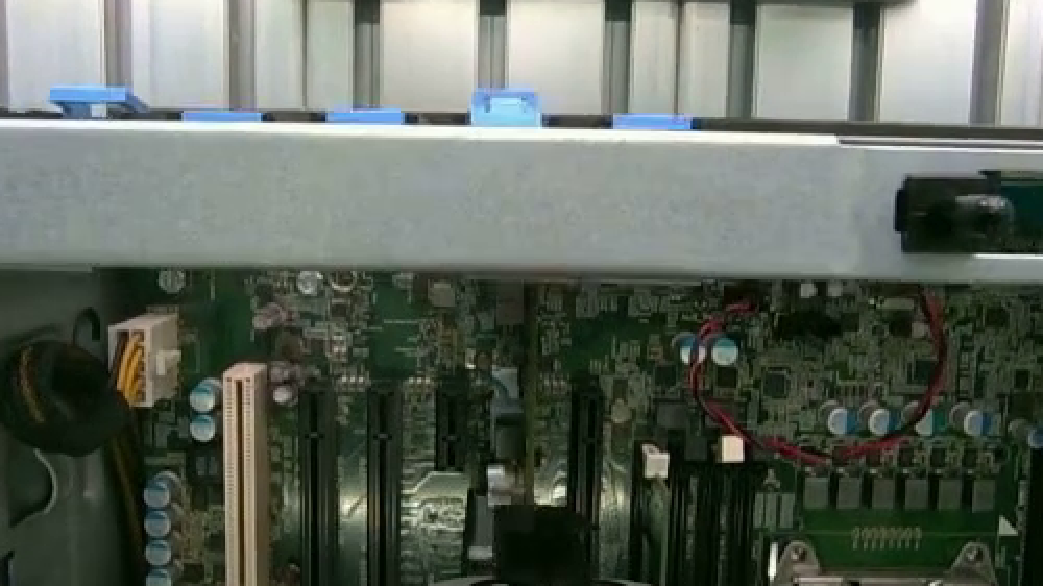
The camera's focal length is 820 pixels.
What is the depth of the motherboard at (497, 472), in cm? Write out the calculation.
True size ≈ 27.4 cm
Edge pixels: (144, 462), (1028, 487)
Apparent size = √((1028 - 144)² + (487 - 462)²) = 884 px
Depth = focal length × true size / apparent size = 820 × 27.4 / 884 = 25.4 cm
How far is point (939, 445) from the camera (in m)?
0.251
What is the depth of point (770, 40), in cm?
26.1
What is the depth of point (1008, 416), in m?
0.251
